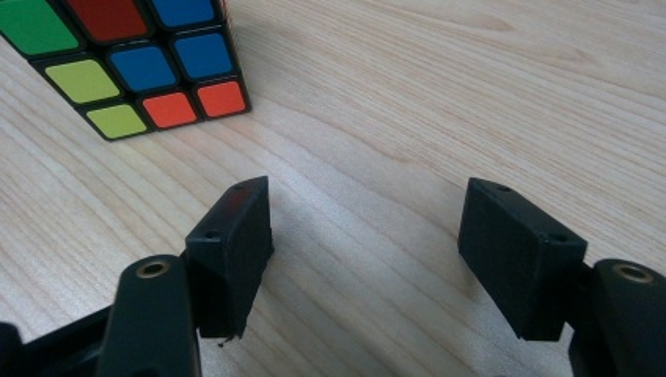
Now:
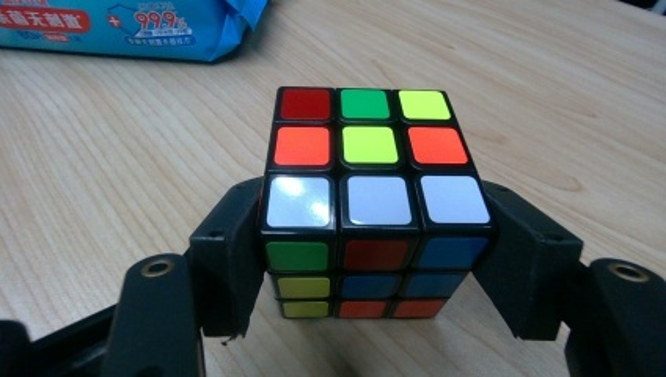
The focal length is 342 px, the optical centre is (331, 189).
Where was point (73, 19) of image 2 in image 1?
out of view
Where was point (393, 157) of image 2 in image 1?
out of view
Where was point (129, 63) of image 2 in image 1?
out of view
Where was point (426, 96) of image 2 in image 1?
out of view
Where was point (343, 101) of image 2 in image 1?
out of view
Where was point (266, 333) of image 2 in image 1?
[111, 142]
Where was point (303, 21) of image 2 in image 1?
out of view
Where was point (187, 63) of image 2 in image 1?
out of view
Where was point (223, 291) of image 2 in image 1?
on the gripper
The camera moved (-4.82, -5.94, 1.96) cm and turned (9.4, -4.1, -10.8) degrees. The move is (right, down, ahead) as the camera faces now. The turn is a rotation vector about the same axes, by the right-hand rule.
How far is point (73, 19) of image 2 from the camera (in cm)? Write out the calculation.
In image 1: out of view, so can't triangulate
Depth by eye ~ 18.8 cm
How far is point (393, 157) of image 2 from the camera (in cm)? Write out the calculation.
In image 1: out of view, so can't triangulate
Depth by eye ~ 8.2 cm
